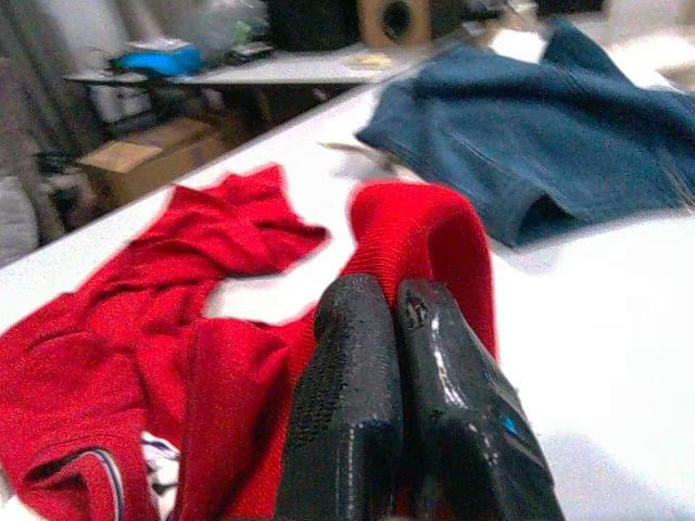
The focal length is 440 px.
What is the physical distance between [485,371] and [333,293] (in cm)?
3.1

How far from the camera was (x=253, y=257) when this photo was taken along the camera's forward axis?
419mm

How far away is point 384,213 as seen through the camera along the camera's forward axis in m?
0.108

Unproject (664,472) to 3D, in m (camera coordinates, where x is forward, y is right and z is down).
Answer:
(0.233, 0.168, 0.112)

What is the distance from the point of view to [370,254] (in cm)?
9.4

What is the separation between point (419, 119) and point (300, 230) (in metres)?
0.195

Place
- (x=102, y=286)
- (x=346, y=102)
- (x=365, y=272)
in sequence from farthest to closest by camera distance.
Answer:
(x=346, y=102), (x=102, y=286), (x=365, y=272)

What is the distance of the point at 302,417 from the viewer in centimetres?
6.1

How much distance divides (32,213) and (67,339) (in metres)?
0.926

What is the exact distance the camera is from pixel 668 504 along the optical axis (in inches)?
8.69

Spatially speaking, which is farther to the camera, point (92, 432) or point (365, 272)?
point (92, 432)

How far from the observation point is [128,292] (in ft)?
1.265

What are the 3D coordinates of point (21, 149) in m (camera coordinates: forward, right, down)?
(1.043, -0.785, -0.273)

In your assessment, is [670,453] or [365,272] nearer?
[365,272]

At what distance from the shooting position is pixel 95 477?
219mm

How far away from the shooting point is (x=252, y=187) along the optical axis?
1.877ft

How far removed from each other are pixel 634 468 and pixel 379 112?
17.97 inches

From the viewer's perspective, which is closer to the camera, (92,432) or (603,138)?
(92,432)

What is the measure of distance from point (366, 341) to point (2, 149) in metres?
1.286

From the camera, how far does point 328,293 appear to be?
84mm

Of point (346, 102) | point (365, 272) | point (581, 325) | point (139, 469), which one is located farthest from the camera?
point (346, 102)

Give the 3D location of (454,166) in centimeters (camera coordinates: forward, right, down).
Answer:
(46.3, 11.0, -10.1)

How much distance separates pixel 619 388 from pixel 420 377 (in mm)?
276
